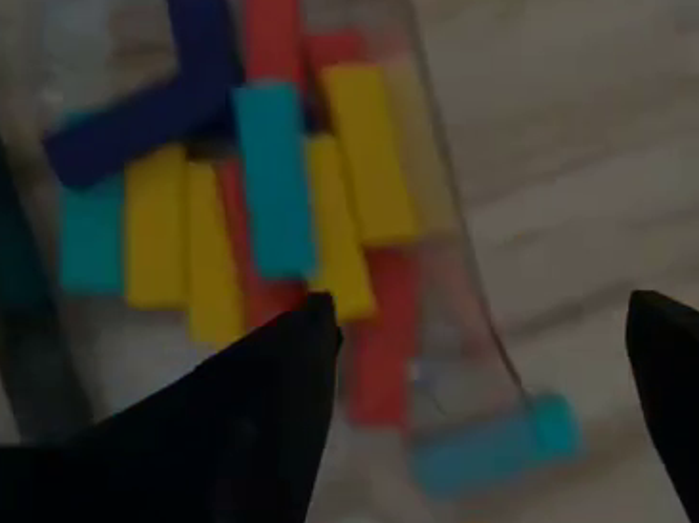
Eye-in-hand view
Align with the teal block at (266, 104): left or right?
Left.
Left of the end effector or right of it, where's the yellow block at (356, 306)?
Left.
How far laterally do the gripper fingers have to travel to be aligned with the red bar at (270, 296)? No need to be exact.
Left 3 in.
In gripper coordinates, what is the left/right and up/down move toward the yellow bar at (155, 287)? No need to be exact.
Left 5 in; down 2 in.
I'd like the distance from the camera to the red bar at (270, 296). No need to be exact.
Approximately 10 in.
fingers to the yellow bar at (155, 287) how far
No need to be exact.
Approximately 8 in.
